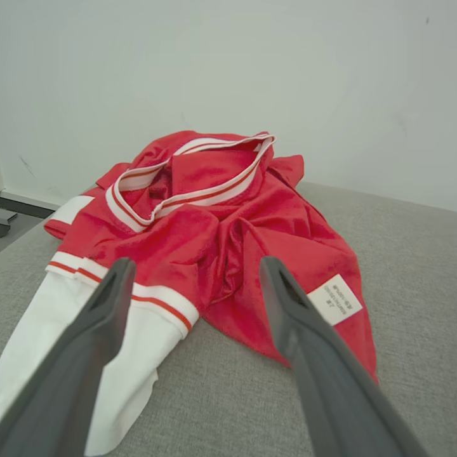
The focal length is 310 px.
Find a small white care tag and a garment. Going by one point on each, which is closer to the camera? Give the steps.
Small white care tag: at (332, 297), depth ≈ 19.4 cm
Garment: at (193, 210), depth ≈ 23.8 cm
Depths: 19.4 < 23.8
Closer: small white care tag
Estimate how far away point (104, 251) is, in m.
0.231
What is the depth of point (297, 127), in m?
0.608
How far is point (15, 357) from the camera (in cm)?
19.5
